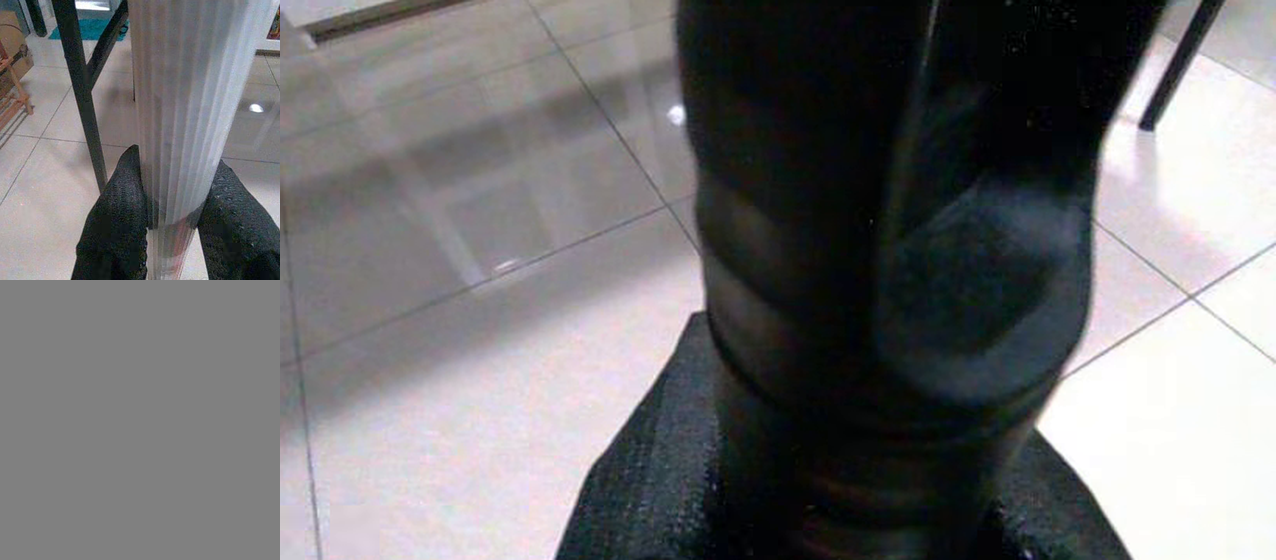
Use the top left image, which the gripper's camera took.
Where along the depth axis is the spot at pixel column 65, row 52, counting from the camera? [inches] 16.0 in
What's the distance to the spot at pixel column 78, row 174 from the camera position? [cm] 90.6 cm
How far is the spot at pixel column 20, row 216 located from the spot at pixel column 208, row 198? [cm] 89.1 cm
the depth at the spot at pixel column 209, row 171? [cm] 6.0 cm
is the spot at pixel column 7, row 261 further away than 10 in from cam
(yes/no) yes
